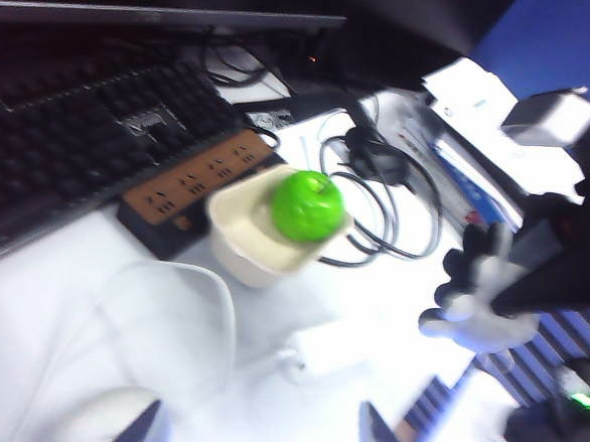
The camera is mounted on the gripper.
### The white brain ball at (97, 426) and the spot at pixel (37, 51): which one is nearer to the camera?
The white brain ball at (97, 426).

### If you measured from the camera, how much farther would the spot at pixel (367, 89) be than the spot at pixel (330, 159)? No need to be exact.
159 mm.

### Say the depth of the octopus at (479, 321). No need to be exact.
283 mm.

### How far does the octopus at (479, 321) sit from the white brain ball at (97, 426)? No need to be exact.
250 mm.

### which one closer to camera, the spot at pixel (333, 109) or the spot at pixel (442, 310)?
The spot at pixel (442, 310).

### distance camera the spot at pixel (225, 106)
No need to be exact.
553 mm.

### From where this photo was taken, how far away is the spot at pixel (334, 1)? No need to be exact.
591 mm.

